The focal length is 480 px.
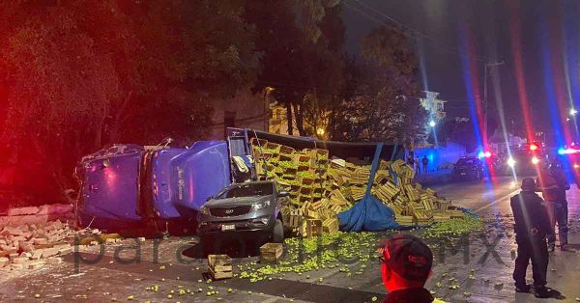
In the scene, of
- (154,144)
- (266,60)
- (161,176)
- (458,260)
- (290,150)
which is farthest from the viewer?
(266,60)

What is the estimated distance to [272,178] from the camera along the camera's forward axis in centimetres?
1481

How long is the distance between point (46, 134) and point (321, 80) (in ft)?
53.4

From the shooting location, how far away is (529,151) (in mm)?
30328

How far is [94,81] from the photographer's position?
1459 cm

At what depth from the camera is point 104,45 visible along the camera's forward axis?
1506 centimetres

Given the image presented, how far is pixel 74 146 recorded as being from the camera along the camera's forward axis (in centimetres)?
1897

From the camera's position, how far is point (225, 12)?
63.3ft

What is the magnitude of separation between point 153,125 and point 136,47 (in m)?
3.97

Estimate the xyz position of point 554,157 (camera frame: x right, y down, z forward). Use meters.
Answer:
(12.23, 0.29, 22.09)

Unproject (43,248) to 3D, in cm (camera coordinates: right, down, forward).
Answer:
(-580, 228, 1121)

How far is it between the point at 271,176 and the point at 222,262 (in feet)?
22.5

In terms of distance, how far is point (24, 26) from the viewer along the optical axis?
13.4 metres

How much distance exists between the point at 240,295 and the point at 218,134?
1996 centimetres

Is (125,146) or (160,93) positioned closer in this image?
(125,146)

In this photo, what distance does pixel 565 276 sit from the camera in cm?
755

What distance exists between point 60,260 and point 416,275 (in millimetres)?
9921

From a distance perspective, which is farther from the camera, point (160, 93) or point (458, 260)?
point (160, 93)

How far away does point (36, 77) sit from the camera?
532 inches

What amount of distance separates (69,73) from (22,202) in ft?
25.1

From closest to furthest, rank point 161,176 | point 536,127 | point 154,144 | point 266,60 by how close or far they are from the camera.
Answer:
point 161,176
point 154,144
point 266,60
point 536,127

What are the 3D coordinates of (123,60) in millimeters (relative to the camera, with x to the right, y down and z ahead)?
(-5585, -3060, 16000)

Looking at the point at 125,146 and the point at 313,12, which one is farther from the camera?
the point at 313,12
